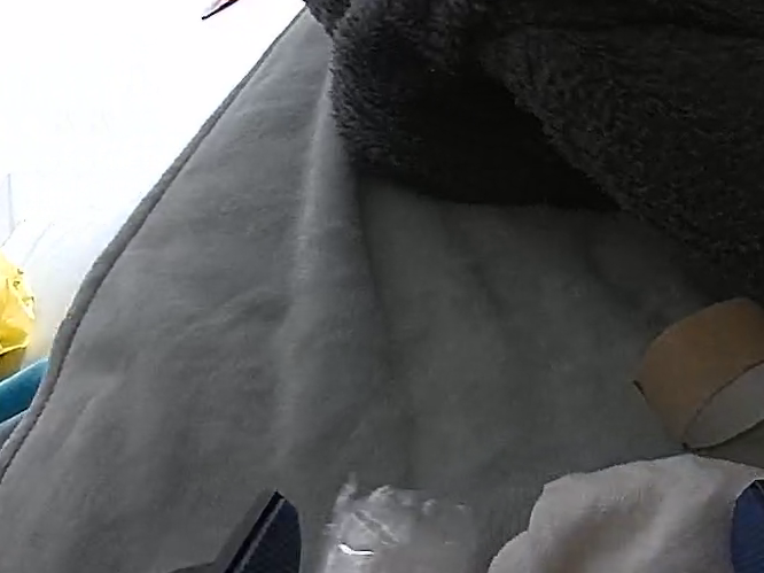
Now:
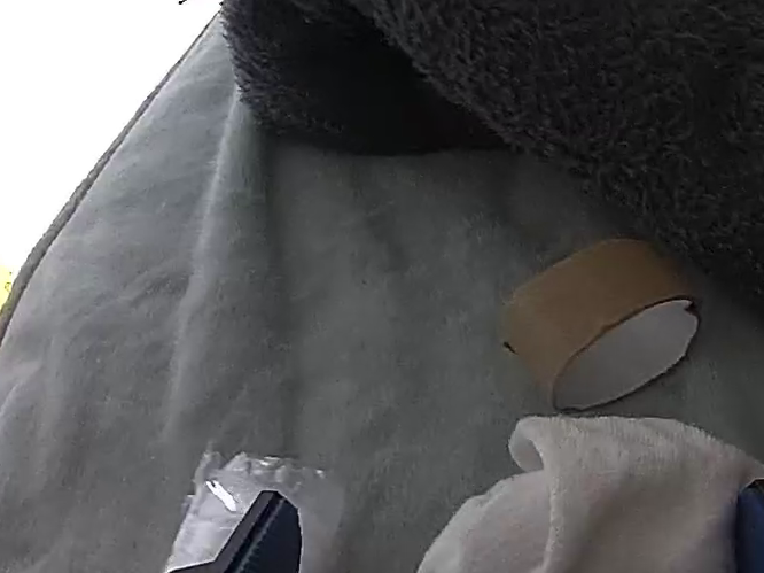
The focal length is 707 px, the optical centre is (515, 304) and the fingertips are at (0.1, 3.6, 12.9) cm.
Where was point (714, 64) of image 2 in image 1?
out of view
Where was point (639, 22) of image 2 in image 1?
[761, 114]
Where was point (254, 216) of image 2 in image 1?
[356, 251]
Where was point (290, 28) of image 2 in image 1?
[411, 74]
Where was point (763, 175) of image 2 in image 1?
out of view
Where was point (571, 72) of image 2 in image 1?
[700, 154]
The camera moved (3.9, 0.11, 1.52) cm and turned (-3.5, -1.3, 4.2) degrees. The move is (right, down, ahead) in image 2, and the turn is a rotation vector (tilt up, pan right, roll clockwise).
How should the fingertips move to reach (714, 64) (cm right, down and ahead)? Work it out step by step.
In image 1: out of view, so can't triangulate
Depth by eye ≈ 16.9 cm
Right of the camera ≈ 5.1 cm
Down from the camera ≈ -6.2 cm
Offset = (right, down, depth) - fingertips = (5.1, -6.2, 16.9) - (0.1, 3.6, 12.9) = (5.0, -9.8, 4.0) cm
If I closed now, would that point be between the fingertips? no
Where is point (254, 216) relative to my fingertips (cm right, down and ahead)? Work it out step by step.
In image 1: (356, 251)
Lens distortion: too large to triangulate
Depth by eye ≈ 24.1 cm
Right of the camera ≈ -9.4 cm
Down from the camera ≈ -3.2 cm
Offset = (right, down, depth) - fingertips = (-9.4, -3.2, 24.1) - (0.1, 3.6, 12.9) = (-9.5, -6.8, 11.2) cm
If I closed now, would that point be between the fingertips? no
